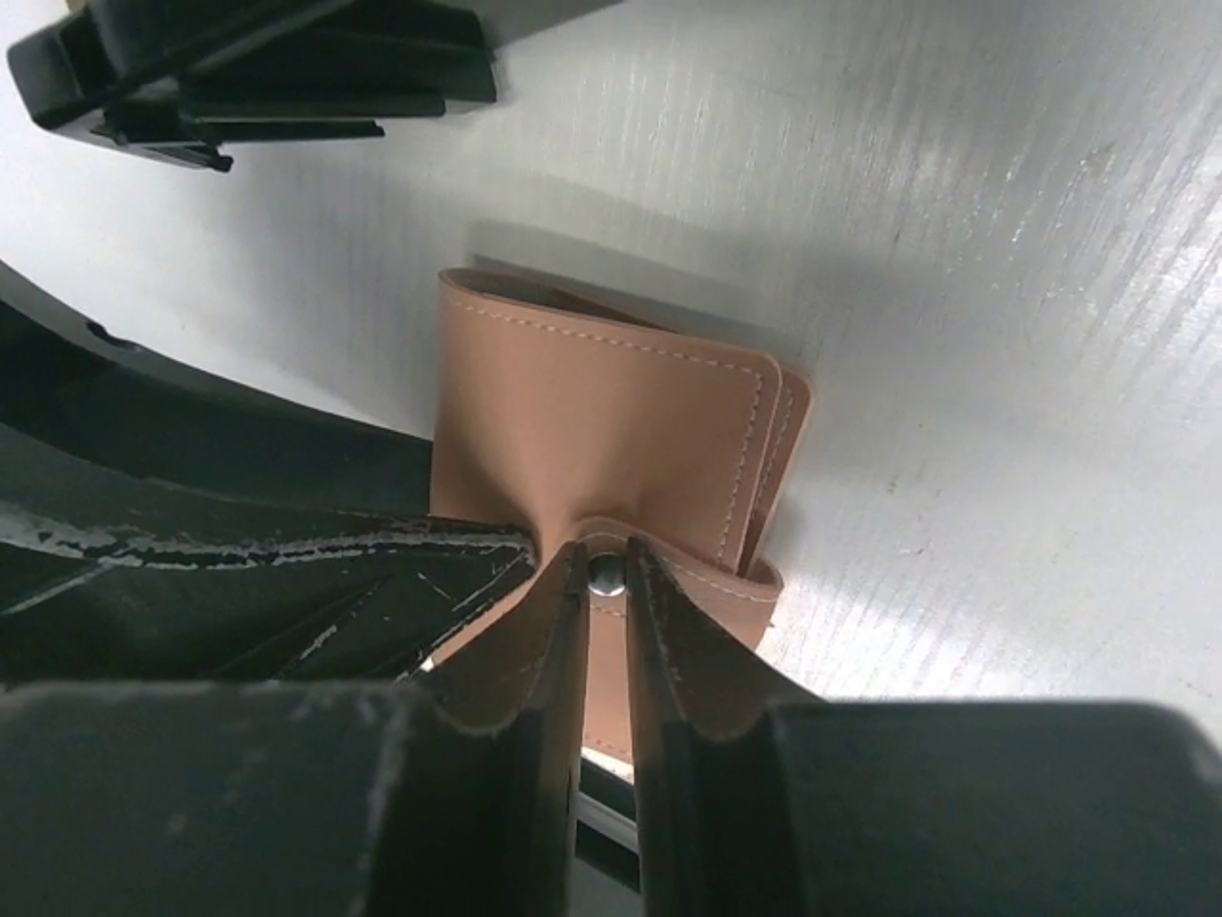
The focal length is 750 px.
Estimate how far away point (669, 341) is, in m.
0.133
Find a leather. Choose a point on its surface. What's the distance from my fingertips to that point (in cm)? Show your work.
Where the fingertips would meet: pixel (606, 556), depth ≈ 14.9 cm
Leather: pixel (600, 428), depth ≈ 14.3 cm
Ahead = object depth - fingertip depth = 14.3 - 14.9 = -0.6 cm
Right of the fingertips ≈ -0.1 cm
Down from the fingertips ≈ -2.5 cm
Straight-line distance = √(ahead² + right² + down²) = √((-0.6)² + (-0.1)² + (-2.5)²) = 2.6 cm
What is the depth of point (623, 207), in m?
0.142
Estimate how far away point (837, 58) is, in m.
0.116
